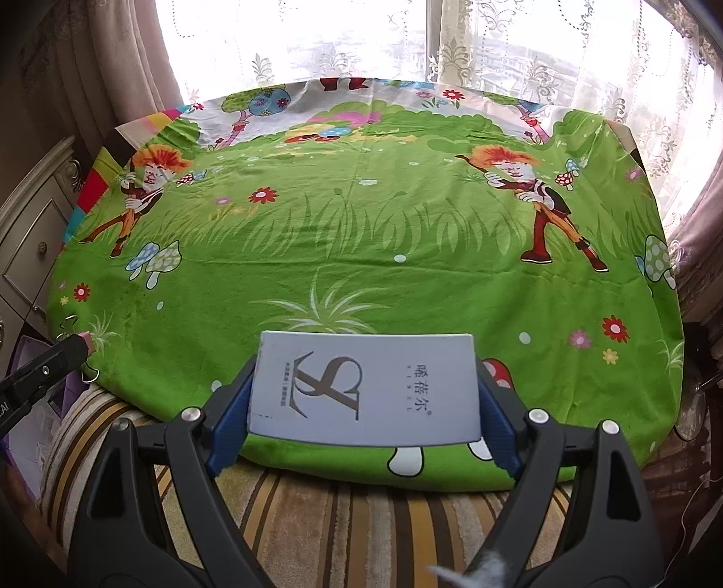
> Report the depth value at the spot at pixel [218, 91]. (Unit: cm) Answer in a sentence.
In this image, the depth of the spot at pixel [218, 91] is roughly 48.6 cm.
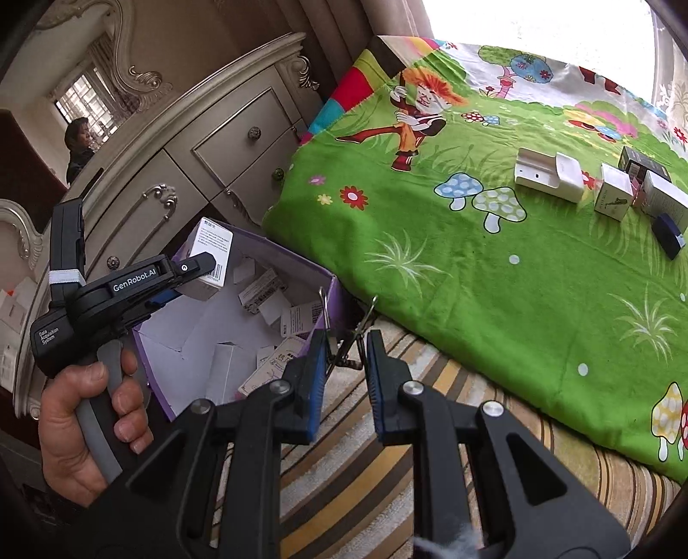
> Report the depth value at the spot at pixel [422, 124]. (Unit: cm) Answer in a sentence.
In this image, the depth of the spot at pixel [422, 124] is roughly 35.2 cm.
